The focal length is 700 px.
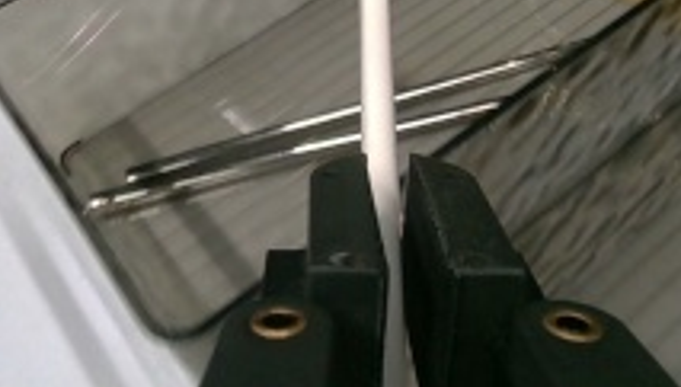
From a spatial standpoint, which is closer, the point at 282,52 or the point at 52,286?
the point at 52,286

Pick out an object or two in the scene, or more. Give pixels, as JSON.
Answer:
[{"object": "white chopstick", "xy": [375, 30]}]

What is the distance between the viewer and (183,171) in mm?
271

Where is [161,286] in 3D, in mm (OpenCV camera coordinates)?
(-65, 33, 251)

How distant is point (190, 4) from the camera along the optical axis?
28.8 cm

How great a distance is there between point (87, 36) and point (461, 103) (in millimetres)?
151

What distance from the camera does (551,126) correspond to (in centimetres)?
20.7

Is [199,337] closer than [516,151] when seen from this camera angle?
Yes

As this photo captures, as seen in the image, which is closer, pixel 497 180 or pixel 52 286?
pixel 497 180

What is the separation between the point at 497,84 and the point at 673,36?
0.07 m

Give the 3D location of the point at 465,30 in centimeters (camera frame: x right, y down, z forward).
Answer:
(5.5, -7.2, 30.6)

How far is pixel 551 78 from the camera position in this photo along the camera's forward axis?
18.8 cm

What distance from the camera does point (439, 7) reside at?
316 mm

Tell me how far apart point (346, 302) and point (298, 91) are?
23.1cm

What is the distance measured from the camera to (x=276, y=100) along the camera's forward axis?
0.969 ft

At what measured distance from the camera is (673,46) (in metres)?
0.23

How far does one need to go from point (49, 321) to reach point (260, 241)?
0.08 metres

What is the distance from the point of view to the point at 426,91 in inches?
11.27
